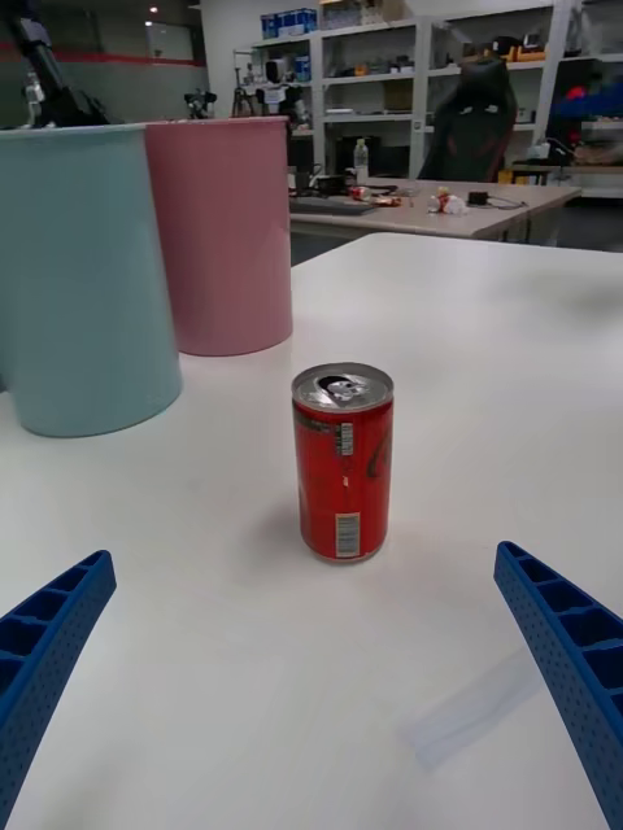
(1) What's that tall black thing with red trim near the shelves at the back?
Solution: A chair
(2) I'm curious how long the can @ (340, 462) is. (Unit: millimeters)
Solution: 111
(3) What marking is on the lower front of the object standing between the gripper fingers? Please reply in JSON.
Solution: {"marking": "barcode-like striped label"}
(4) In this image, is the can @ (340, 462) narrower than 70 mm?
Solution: yes
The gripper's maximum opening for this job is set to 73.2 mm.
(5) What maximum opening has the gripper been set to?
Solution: 73.2 mm
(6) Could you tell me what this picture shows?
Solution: A small drink can stands on a white table between two blue gripper fingers, with two large bins to the left and a cluttered workshop with shelves behind.
